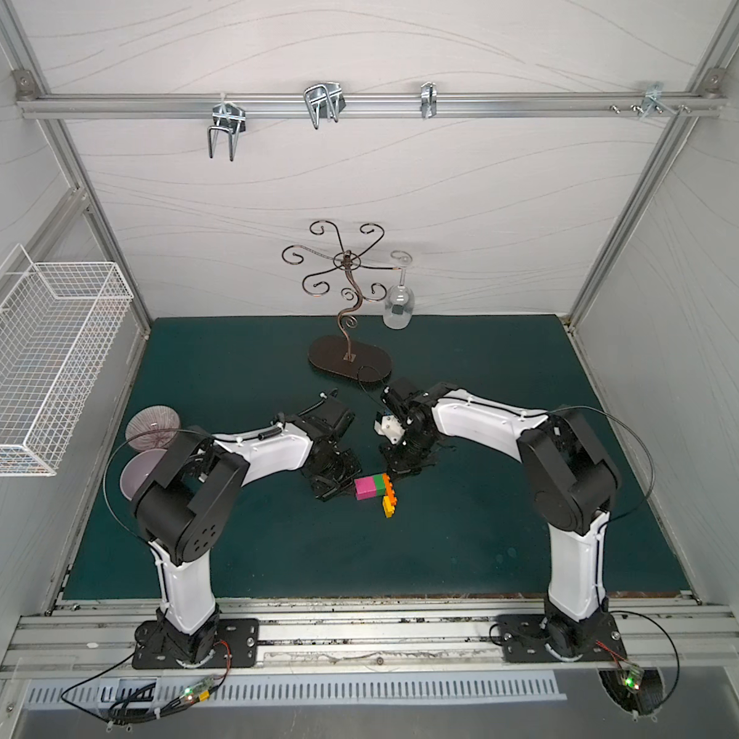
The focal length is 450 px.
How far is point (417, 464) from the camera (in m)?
0.849
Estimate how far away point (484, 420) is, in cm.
62.2
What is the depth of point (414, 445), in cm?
81.4
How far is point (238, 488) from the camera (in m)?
0.506
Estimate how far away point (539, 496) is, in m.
0.550
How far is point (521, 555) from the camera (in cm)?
84.8
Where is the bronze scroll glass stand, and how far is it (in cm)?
(339, 356), 112.9 cm
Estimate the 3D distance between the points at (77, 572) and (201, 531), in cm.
53.2
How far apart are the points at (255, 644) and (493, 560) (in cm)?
44.6
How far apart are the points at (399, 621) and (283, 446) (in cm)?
41.2
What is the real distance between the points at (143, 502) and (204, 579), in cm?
16.4
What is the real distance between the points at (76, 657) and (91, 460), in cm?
40.5
